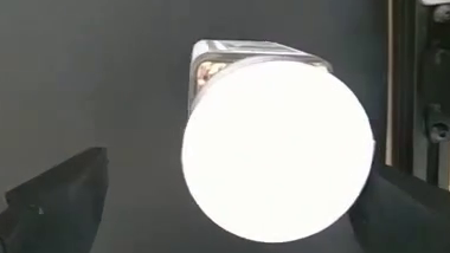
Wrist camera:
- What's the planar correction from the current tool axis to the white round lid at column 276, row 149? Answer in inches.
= right by 0.3 and up by 0.6
